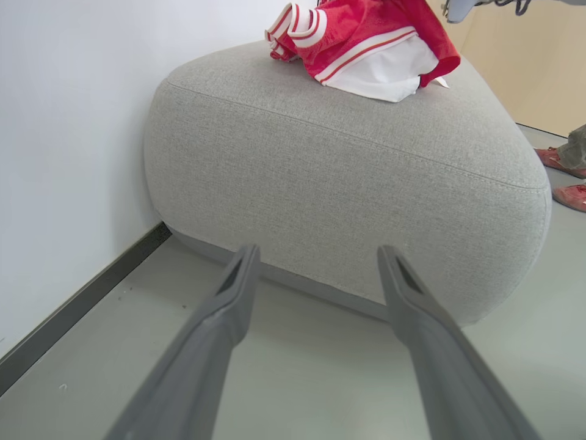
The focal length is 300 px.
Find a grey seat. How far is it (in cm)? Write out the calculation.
Position in the image: (315, 172)
Opposite edges: (145, 164), (549, 200)
Span in the image = √((549 - 145)² + (200 - 164)²) = 406 px
Actual span ≈ 52.9 cm
Distance from the camera = focal length × actual span / span in the image = 300 × 52.9 / 406 = 39.1 cm
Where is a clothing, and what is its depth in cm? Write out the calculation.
Position in the image: (372, 44)
Opposite edges: (271, 51), (456, 51)
Span in the image = 456 - 271 = 185 px
Actual span ≈ 23.5 cm
Distance from the camera = focal length × actual span / span in the image = 300 × 23.5 / 185 = 38.1 cm
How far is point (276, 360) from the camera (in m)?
0.468
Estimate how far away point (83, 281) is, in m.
0.458
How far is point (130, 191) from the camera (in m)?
0.491
